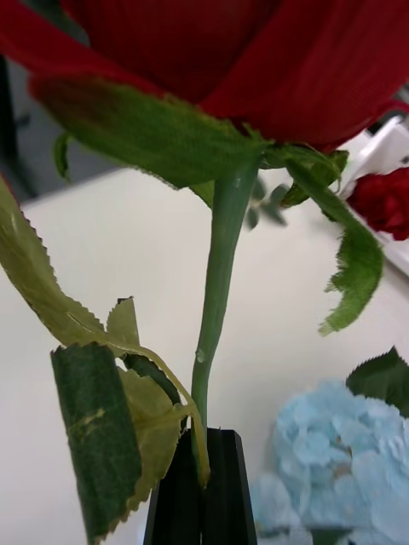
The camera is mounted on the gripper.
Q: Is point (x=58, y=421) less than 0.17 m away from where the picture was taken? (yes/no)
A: No
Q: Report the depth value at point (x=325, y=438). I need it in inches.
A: About 12.8 in
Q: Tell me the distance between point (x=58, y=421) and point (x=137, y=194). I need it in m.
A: About 0.316 m
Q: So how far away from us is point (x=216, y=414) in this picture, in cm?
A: About 36.5 cm
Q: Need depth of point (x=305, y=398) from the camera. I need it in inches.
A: About 15.0 in
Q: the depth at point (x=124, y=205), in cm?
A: About 47.4 cm
